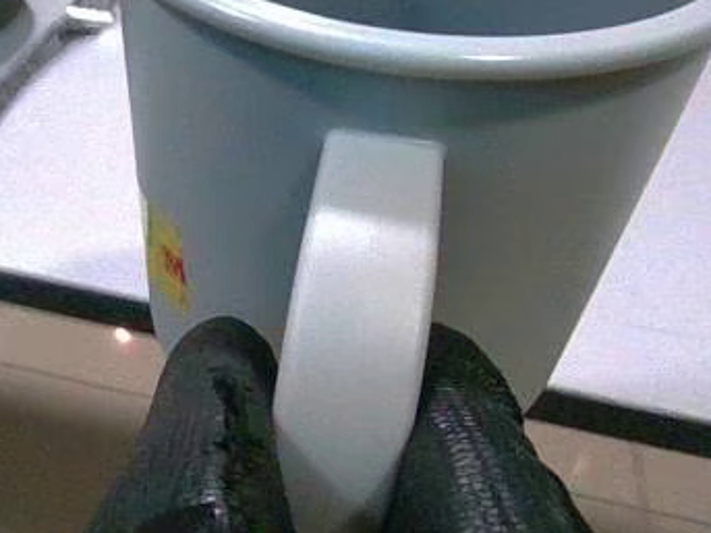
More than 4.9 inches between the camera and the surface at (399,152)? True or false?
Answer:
False
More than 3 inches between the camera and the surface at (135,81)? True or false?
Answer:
True
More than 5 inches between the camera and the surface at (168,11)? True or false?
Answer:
False
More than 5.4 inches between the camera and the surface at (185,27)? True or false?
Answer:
False
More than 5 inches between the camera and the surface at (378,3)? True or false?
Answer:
True
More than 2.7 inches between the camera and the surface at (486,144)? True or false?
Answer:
True
